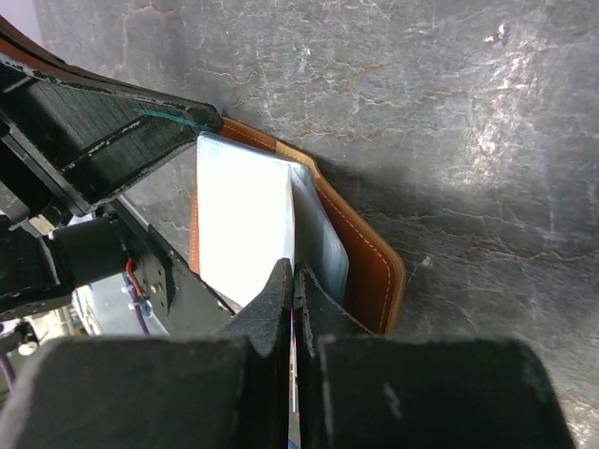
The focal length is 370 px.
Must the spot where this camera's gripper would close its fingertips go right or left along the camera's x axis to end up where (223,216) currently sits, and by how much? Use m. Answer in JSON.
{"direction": "left", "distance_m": 0.039}

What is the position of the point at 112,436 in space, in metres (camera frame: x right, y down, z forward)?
(-0.015, 0.017, 0.029)

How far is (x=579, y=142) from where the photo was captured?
0.092 m

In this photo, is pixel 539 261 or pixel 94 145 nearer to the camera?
pixel 539 261

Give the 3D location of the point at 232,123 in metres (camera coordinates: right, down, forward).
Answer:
(-0.035, -0.055, 0.198)

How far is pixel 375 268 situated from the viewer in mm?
145

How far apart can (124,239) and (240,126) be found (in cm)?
23.4

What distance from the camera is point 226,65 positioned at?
0.189 meters

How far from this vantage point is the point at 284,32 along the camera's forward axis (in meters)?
0.154

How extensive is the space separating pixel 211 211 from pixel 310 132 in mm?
80

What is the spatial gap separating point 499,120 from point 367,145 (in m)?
0.047

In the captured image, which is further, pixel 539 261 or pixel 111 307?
pixel 111 307

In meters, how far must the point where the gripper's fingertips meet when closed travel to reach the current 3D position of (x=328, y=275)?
0.015

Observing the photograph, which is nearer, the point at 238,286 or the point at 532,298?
the point at 532,298

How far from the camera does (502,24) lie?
0.318 ft

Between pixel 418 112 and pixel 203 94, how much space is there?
139mm

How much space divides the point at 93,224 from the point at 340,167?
1.001 feet

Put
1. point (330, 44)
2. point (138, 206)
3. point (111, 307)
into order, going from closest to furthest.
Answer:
point (330, 44)
point (138, 206)
point (111, 307)

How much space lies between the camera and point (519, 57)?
96 mm

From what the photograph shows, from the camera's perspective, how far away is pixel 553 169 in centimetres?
9.8

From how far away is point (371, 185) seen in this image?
5.67 inches

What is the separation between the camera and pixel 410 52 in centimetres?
11.7

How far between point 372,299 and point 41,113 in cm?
17.3

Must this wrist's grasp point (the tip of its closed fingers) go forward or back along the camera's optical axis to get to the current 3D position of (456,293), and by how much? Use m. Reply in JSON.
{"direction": "back", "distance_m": 0.019}

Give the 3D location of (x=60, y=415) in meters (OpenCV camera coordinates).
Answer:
(-0.020, 0.016, 0.030)

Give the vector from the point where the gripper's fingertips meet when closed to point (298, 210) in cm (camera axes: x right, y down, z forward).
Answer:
(0.2, -2.4, 0.6)

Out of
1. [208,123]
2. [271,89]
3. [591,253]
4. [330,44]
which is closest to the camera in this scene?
[591,253]
